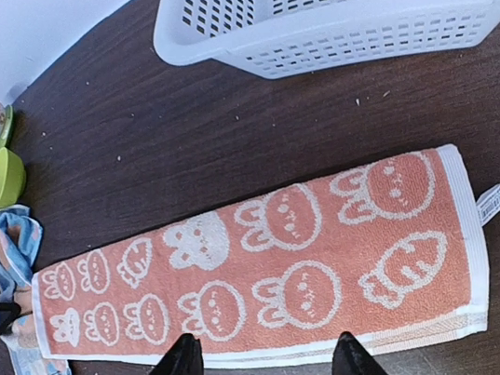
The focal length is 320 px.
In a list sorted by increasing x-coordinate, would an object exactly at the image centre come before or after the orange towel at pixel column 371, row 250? Before
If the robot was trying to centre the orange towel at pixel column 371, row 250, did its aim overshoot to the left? Yes
